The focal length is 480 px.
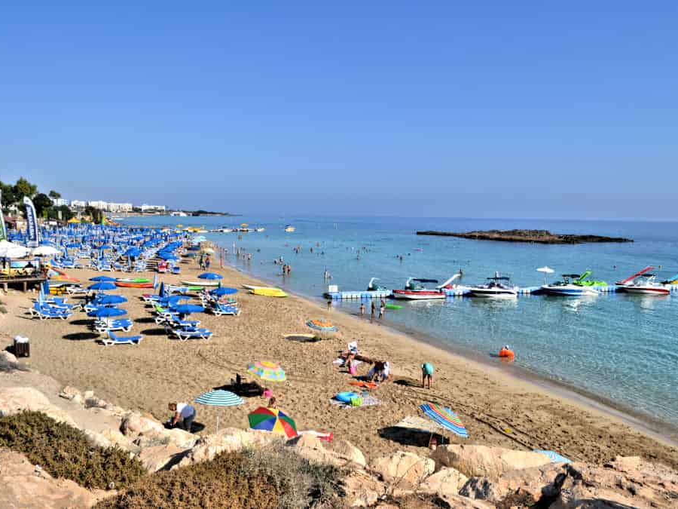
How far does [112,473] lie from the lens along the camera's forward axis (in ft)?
19.6

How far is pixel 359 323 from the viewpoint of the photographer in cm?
2699

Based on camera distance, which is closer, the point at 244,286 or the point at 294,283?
the point at 244,286

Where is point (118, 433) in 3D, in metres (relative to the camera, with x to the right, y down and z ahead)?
(-3.68, 2.99, 8.05)

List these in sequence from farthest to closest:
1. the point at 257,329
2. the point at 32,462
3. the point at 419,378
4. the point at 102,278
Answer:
1. the point at 102,278
2. the point at 257,329
3. the point at 419,378
4. the point at 32,462

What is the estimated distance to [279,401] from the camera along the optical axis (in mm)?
13176

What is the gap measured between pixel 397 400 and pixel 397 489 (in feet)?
28.8

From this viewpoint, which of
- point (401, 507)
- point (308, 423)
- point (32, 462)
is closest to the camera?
point (401, 507)

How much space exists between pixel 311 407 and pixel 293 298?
20.6 meters

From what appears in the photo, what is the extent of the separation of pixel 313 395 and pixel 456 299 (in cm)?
2499

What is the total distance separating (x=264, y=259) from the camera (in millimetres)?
59510

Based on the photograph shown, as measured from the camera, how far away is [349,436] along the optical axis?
439 inches

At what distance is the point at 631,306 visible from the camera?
117ft

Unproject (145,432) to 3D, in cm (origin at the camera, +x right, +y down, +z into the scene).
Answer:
(-349, 320, 866)

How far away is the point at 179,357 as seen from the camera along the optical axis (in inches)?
652

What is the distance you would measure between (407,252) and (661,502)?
7196 cm

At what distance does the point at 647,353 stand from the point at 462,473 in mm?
19639

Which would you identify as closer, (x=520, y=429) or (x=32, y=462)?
(x=32, y=462)

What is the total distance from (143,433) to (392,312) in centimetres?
2318

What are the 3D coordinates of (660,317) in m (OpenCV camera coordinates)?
(21.84, 4.27, 31.69)

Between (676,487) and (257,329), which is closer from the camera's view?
(676,487)

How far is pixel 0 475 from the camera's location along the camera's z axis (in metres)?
5.52

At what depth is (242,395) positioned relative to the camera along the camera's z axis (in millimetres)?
13206
